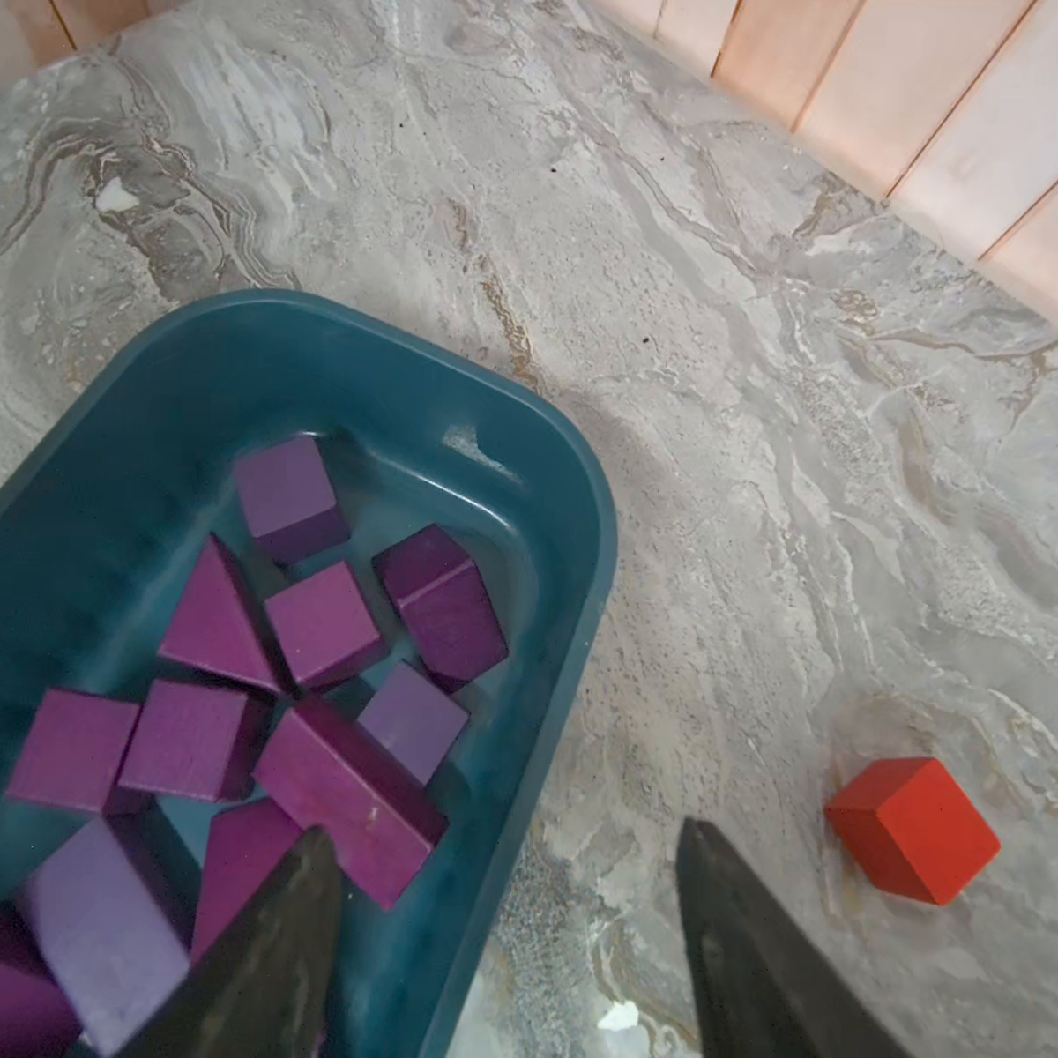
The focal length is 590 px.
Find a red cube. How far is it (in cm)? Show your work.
Pixel: (912, 830)
Endpoints: (863, 870), (963, 791)
Size in pixels = √((963 − 863)² + (870 − 791)²) = 127 px
True size ≈ 4.1 cm
Distance from the camera = focal length × true size / size in pixels = 590 × 4.1 / 127 = 19.0 cm
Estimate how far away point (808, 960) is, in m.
0.065
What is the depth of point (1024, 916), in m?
0.204
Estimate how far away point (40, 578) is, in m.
0.187
